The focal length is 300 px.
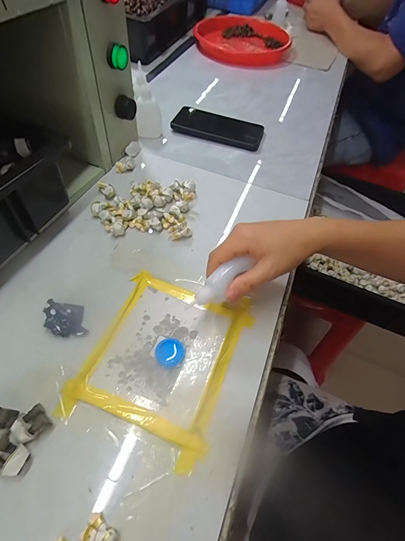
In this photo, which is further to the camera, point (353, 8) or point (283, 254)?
point (353, 8)

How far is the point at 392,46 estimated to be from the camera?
0.712m

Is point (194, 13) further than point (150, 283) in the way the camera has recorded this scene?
Yes

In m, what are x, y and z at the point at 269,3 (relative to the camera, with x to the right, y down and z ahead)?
(0.244, -0.966, 1.077)

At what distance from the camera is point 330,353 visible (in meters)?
0.883

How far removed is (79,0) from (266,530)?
2.043ft

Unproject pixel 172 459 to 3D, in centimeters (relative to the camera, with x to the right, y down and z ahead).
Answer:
(-2.6, 16.4, 25.8)

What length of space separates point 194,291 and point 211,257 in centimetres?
6.3

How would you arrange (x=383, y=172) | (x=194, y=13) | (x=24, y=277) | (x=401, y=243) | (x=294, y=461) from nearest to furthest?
(x=401, y=243)
(x=24, y=277)
(x=294, y=461)
(x=194, y=13)
(x=383, y=172)

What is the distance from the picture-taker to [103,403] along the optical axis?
277mm

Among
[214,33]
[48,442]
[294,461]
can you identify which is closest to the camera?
[48,442]

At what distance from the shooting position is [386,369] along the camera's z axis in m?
1.150

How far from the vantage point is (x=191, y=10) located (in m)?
0.906

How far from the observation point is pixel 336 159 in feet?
3.400

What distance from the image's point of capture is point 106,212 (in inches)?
15.72

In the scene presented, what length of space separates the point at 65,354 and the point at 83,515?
0.136m

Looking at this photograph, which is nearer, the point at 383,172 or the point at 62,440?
the point at 62,440

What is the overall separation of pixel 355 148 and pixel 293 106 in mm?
528

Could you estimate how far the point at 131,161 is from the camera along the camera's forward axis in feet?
1.547

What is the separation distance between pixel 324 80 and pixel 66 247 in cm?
72.1

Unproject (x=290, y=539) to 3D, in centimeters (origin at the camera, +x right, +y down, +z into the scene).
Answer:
(10.0, 30.7, 34.0)

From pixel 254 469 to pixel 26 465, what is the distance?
27.6 cm

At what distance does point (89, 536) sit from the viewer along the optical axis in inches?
8.50
